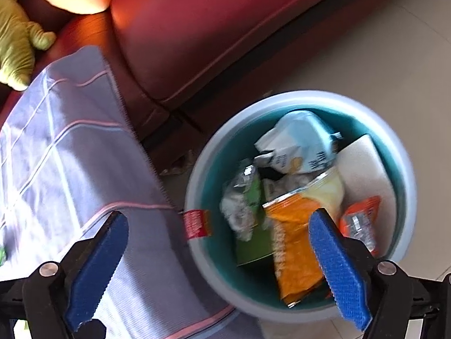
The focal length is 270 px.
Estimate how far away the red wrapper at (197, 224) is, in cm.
28.9
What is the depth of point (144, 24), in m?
0.498
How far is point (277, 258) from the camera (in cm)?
25.7
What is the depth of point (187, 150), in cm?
70.0
